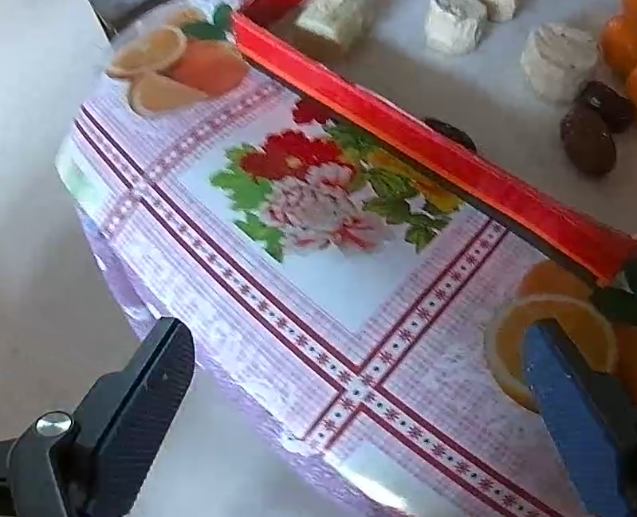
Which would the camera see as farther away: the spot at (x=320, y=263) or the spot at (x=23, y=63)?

spot at (x=23, y=63)

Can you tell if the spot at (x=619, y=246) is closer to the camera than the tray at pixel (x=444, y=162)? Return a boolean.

True

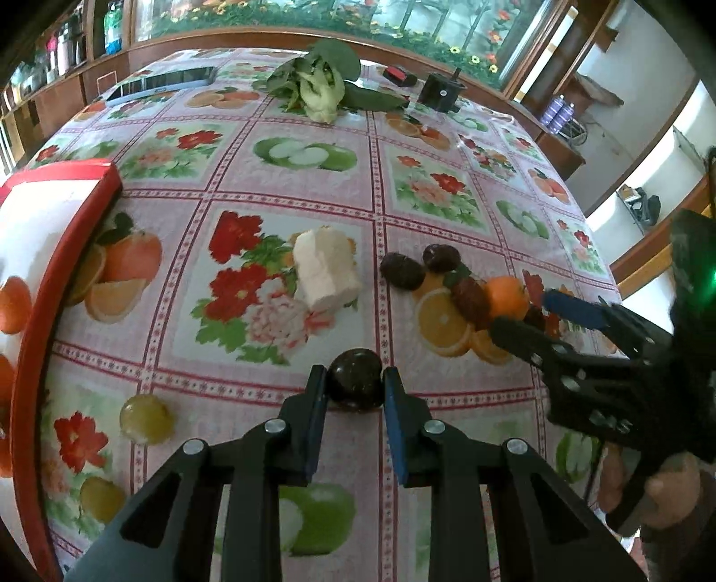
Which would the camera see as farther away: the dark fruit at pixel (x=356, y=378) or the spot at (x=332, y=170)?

spot at (x=332, y=170)

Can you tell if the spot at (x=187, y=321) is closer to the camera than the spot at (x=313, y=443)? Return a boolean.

False

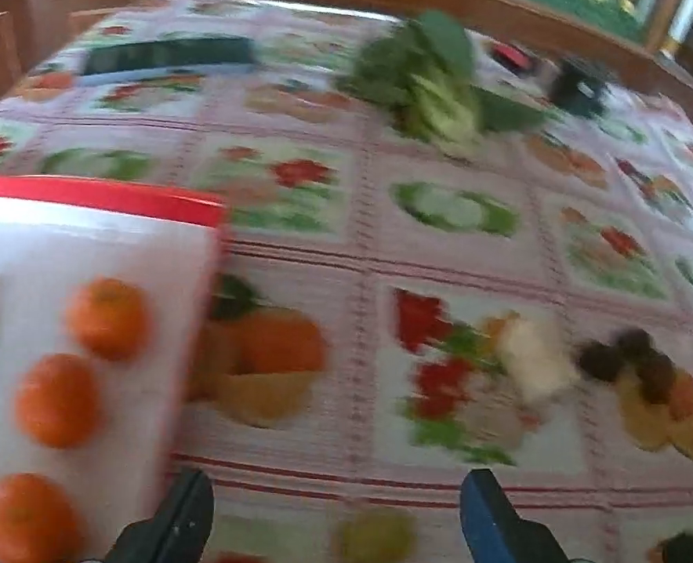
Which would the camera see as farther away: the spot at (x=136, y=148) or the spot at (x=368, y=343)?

spot at (x=136, y=148)

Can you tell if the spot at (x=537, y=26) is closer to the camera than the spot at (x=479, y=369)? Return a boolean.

False

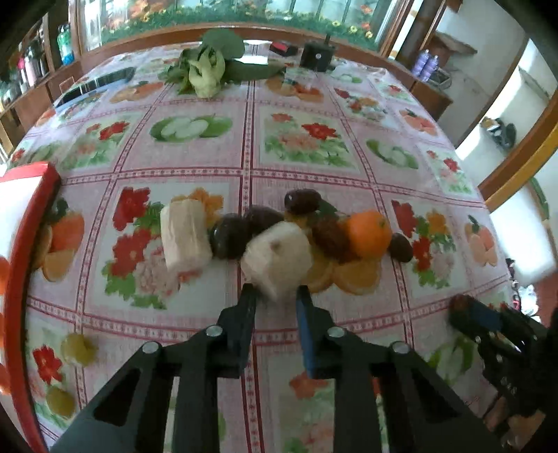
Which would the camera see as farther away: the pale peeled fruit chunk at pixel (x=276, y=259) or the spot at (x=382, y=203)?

spot at (x=382, y=203)

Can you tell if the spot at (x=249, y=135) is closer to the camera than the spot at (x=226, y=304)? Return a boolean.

False

